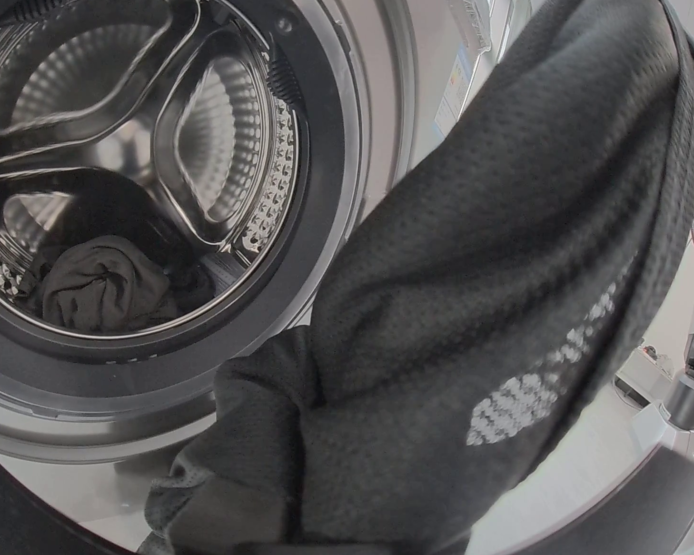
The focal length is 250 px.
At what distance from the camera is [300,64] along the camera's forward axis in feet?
0.413

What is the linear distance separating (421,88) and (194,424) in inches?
15.58

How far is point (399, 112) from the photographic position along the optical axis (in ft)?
0.614

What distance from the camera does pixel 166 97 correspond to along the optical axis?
0.236 metres

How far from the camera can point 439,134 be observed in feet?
0.810

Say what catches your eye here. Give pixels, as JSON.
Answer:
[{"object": "garment", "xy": [505, 272]}]

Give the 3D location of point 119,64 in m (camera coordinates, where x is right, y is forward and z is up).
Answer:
(-0.292, 0.166, 0.278)

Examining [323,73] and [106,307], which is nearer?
[323,73]

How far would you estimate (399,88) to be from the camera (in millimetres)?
172

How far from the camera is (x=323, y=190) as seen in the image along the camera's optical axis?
20.3cm

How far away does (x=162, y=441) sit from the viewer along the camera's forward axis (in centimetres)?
17.6

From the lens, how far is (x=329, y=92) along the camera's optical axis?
13.9cm

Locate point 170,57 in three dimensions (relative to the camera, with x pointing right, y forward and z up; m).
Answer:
(-0.241, 0.211, 0.310)

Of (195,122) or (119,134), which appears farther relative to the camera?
(195,122)

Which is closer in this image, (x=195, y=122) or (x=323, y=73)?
(x=323, y=73)

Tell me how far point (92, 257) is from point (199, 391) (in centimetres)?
18.3

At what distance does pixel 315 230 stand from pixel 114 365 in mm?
221

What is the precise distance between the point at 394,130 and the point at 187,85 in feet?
1.049
